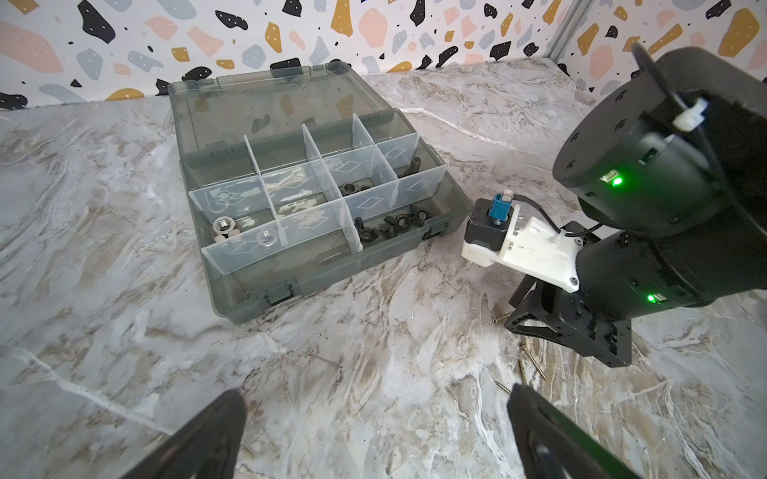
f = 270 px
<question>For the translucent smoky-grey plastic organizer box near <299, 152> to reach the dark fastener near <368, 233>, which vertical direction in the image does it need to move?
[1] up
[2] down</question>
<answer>2</answer>
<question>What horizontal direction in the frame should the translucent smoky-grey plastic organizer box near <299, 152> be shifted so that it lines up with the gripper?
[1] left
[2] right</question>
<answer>2</answer>
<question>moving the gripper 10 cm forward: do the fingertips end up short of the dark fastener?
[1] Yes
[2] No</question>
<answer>1</answer>
